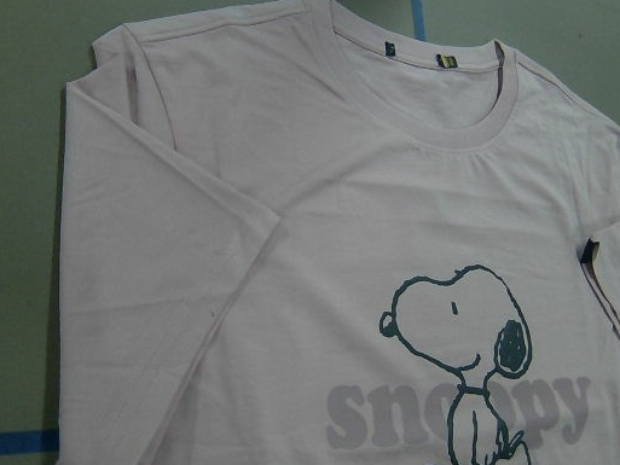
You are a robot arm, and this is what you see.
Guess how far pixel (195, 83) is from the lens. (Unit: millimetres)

350mm

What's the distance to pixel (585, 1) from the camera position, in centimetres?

55.5cm

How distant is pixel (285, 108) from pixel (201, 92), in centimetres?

5.7cm

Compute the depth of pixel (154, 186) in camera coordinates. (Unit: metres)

0.320m

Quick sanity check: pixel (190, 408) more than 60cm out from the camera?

no

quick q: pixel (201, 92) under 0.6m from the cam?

yes

